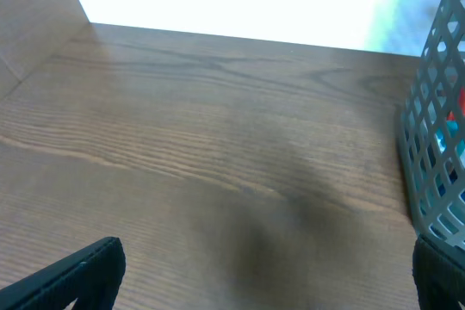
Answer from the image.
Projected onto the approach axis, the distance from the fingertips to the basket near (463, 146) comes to 0.132 m.
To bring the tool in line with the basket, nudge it right.
